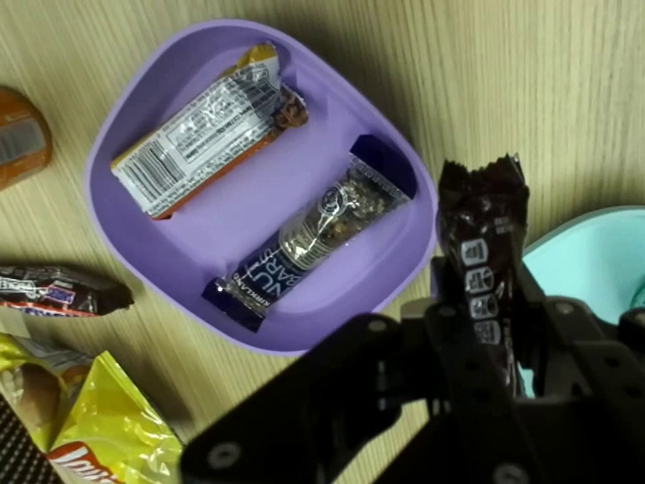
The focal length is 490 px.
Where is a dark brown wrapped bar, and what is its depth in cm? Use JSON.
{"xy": [483, 208], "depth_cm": 14.5}
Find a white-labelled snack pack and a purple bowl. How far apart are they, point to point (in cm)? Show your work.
White-labelled snack pack: at (202, 142), depth ≈ 26.3 cm
Purple bowl: at (239, 206), depth ≈ 31.1 cm
Offset across the image ≈ 3.2 cm
Depth offset = 31.1 − 26.3 = 4.8 cm
Total distance = √(offset across the image² + depth offset²) = √(3.2² + 4.8²) = 5.8 cm
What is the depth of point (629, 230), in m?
0.292
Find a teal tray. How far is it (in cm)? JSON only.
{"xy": [578, 263], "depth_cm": 30.6}
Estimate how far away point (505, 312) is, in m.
0.141
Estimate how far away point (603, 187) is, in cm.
28.5
